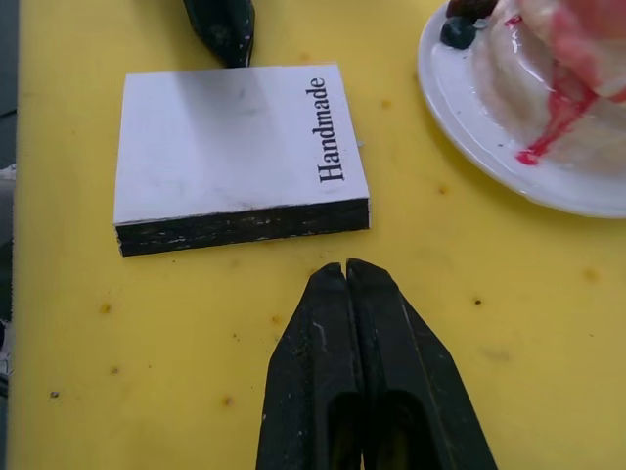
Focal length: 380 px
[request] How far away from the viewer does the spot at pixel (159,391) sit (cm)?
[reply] 11.2 cm from the camera.
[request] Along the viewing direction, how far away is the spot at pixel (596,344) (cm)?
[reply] It's about 12.5 cm away.
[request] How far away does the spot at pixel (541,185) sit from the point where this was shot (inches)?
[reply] About 5.3 in.
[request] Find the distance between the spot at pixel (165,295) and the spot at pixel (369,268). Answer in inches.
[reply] About 2.8 in, straight-line.
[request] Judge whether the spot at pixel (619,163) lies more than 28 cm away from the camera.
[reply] No
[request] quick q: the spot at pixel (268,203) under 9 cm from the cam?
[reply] No
